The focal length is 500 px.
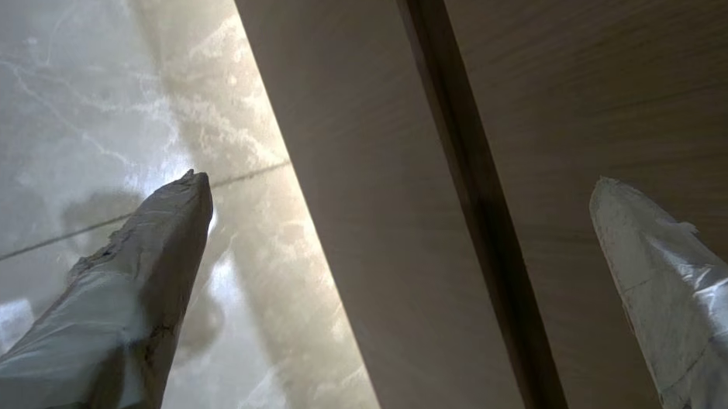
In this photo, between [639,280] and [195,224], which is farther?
[195,224]

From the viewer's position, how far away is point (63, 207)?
0.593 meters

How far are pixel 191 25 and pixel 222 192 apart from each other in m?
0.219

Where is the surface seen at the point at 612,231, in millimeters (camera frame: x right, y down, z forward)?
(50, 5, 101)

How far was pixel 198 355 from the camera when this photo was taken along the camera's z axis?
2.093ft

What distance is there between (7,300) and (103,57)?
308 mm

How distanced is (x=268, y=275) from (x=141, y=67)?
310 millimetres

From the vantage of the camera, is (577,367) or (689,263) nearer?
(689,263)

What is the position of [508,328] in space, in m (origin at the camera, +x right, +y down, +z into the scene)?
(0.064, 0.055, 0.220)

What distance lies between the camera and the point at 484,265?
0.717ft

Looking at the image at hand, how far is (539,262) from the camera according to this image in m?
0.186

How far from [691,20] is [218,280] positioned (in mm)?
618

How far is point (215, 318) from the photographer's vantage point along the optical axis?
0.648 m

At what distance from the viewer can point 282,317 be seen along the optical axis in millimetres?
680

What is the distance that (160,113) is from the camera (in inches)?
25.09

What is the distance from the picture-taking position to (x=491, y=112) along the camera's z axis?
181 mm

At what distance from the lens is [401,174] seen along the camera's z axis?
0.263 meters

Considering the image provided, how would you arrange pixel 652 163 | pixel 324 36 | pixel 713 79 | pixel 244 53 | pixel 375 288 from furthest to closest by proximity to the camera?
pixel 244 53, pixel 375 288, pixel 324 36, pixel 652 163, pixel 713 79

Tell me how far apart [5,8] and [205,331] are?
17.68 inches

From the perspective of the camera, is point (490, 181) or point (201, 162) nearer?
point (490, 181)

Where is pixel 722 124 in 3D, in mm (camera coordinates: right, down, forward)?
(78, -18, 110)

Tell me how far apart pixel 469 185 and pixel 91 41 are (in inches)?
22.91

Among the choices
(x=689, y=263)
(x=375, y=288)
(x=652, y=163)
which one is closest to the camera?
(x=689, y=263)
